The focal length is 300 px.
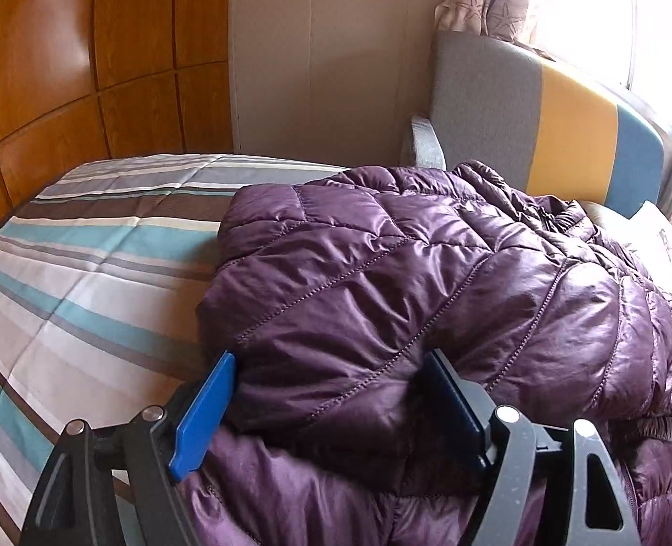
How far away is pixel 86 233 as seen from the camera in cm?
24.4

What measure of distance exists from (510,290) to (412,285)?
0.156 ft

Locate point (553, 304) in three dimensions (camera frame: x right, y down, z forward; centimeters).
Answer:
(10.3, 1.4, 11.3)

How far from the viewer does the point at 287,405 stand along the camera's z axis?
10.3cm

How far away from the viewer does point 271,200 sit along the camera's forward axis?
0.579ft

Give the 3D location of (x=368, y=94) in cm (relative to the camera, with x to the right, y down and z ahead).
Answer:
(13.8, -74.6, 108.3)

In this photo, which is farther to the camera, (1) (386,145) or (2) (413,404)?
(1) (386,145)

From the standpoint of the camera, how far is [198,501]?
0.260 ft

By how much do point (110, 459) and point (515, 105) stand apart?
3.543 ft

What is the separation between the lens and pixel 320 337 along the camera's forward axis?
0.112 m

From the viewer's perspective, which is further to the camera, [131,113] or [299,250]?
[131,113]

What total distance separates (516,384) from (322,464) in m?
0.083

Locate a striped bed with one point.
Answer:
(63, 294)

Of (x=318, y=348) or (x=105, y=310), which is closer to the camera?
(x=318, y=348)

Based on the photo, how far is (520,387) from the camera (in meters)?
0.095

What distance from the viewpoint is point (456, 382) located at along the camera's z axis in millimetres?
86

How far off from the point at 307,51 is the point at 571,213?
4.014ft

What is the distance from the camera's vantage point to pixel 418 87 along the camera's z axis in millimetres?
1007
